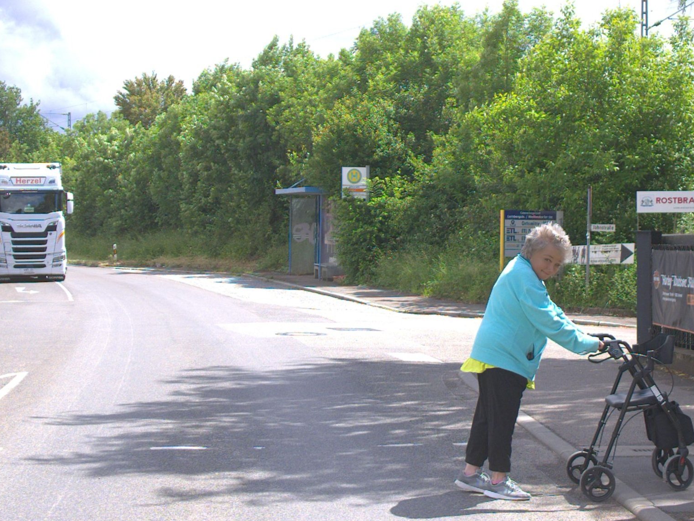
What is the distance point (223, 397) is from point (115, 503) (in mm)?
5553

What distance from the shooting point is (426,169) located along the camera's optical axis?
4646cm

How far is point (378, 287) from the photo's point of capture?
139 feet

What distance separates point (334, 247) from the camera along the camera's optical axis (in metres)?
52.4

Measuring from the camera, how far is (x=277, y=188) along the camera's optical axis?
203ft

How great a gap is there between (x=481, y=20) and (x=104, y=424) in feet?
131

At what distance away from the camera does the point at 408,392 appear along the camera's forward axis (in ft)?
48.3

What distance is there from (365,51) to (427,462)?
135 feet

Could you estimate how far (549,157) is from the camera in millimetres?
36180

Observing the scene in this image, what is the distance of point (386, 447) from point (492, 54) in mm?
37820

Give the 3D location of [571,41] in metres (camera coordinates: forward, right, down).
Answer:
(35.55, 5.06, -4.92)

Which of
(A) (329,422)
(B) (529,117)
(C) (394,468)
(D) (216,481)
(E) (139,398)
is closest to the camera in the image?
(D) (216,481)

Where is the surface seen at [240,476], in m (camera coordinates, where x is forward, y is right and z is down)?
(9.71, -0.66, 1.32)

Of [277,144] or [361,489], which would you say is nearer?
[361,489]

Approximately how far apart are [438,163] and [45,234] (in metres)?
15.4

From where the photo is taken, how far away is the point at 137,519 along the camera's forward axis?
27.3 feet

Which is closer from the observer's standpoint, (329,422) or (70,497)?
(70,497)

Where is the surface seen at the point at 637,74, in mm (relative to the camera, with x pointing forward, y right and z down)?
(35219, 6518, -4123)

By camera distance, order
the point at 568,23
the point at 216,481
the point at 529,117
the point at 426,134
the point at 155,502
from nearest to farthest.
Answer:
1. the point at 155,502
2. the point at 216,481
3. the point at 529,117
4. the point at 568,23
5. the point at 426,134

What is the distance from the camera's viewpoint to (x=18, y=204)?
51.7 meters

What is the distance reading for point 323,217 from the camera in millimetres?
52743

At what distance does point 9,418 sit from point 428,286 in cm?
2838

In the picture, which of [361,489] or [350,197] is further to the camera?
[350,197]
